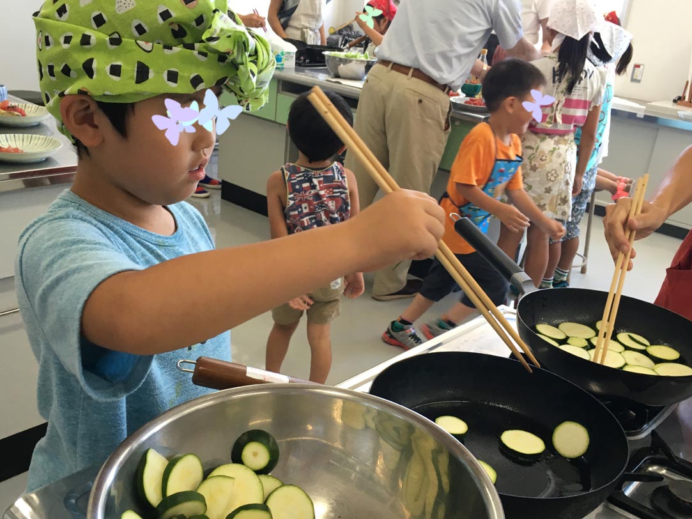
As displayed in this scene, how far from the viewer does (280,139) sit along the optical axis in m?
3.70

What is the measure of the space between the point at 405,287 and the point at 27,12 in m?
2.79

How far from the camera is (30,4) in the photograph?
11.7 ft

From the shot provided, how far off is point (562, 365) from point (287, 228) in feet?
4.41

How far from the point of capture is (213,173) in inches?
189

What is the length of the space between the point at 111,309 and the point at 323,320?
1593 millimetres

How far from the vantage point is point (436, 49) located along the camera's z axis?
2.71m

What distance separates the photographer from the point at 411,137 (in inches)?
112

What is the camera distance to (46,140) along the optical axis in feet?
5.59

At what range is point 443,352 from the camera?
909mm

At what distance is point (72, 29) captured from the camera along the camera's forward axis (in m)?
0.64

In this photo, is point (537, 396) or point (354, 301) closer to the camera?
point (537, 396)

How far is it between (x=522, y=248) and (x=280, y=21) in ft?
9.49

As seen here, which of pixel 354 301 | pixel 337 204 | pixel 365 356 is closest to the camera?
pixel 337 204

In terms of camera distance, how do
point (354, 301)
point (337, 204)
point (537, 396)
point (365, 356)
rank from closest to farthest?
point (537, 396) < point (337, 204) < point (365, 356) < point (354, 301)

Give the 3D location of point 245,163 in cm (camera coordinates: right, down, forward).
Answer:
(-67, -64, 398)

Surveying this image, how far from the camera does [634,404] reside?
0.89m

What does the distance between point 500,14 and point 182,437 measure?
8.35 ft

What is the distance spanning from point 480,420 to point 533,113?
169cm

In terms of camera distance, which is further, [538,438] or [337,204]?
[337,204]

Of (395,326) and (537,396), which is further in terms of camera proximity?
(395,326)

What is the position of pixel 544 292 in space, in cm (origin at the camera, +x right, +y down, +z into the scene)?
(38, 6, 115)

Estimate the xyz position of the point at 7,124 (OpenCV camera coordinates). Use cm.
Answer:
(-104, -42, 183)
